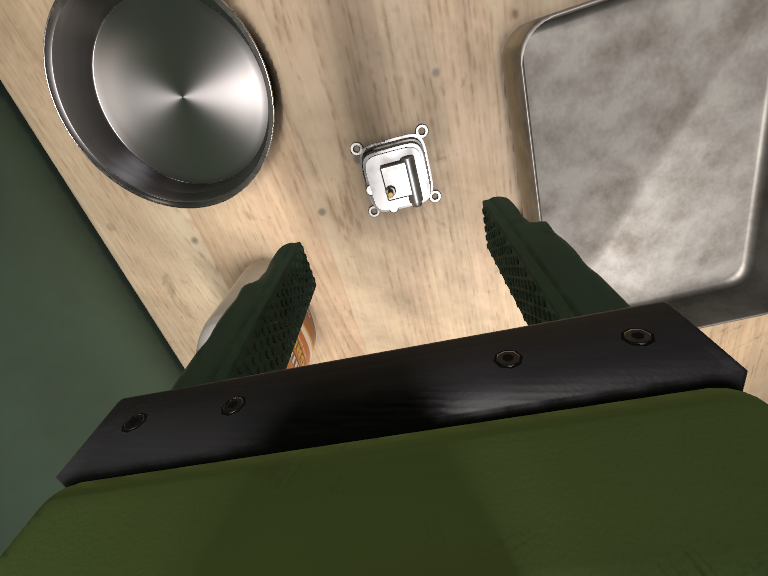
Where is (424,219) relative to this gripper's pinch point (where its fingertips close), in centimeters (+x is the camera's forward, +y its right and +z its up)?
(16.3, 3.0, 4.0)

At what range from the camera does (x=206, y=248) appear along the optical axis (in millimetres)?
365

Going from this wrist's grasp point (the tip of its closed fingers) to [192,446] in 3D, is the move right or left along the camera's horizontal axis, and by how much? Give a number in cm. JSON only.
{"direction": "left", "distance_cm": 3.7}

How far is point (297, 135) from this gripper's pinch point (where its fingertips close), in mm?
182

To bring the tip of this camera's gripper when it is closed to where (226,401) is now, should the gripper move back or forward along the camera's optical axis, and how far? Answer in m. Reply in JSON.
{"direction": "back", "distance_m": 0.109}

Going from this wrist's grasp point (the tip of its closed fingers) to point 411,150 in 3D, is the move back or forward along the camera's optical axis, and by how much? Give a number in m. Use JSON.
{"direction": "forward", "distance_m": 0.111}

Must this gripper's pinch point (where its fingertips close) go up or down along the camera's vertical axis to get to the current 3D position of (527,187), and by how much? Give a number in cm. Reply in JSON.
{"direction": "up", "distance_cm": 5.6}

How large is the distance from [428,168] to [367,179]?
52 mm

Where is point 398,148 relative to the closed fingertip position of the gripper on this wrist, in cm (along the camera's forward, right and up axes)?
(11.3, 0.6, 8.4)

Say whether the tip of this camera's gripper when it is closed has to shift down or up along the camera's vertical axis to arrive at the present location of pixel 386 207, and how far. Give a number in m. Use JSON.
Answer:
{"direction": "up", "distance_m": 0.044}

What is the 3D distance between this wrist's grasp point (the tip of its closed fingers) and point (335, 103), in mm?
176

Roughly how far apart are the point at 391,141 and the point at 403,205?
51mm

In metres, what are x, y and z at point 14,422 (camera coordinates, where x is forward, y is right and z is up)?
(0.267, -0.247, -0.090)

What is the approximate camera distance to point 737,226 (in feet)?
1.121

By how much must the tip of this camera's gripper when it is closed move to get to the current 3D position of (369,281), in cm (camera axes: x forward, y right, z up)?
(19.4, -1.9, -1.4)

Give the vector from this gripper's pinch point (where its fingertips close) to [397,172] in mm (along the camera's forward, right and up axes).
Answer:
(109, 5, 65)

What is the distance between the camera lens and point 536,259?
116mm

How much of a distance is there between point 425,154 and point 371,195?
55mm

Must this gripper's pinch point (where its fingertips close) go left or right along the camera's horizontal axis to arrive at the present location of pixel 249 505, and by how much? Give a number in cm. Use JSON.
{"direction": "left", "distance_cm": 2.3}

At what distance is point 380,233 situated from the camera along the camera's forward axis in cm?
35.5
